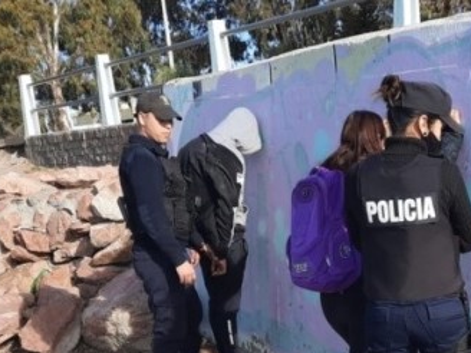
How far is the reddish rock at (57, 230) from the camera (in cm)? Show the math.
Edges: (63, 209), (50, 250)
Actual size ≈ 39.6 cm
Size in pixels = √((63 - 50)² + (250 - 209)²) = 43 px
Focal length ≈ 820 px
Depth = focal length · actual size / size in pixels = 820 · 39.6 / 43 = 755.2 cm
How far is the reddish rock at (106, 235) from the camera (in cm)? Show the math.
Edges: (89, 241), (124, 223)
Actual size ≈ 34.3 cm
Size in pixels = √((124 - 89)² + (241 - 223)²) = 39 px
Depth = focal length · actual size / size in pixels = 820 · 34.3 / 39 = 721.2 cm
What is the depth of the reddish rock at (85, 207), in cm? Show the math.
Edges: (84, 190), (86, 221)
Actual size ≈ 28.8 cm
Size in pixels = √((86 - 84)² + (221 - 190)²) = 31 px
Depth = focal length · actual size / size in pixels = 820 · 28.8 / 31 = 761.8 cm
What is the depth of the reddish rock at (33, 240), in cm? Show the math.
Edges: (14, 237), (50, 245)
Actual size ≈ 33.9 cm
Size in pixels = √((50 - 14)² + (245 - 237)²) = 37 px
Depth = focal length · actual size / size in pixels = 820 · 33.9 / 37 = 751.3 cm
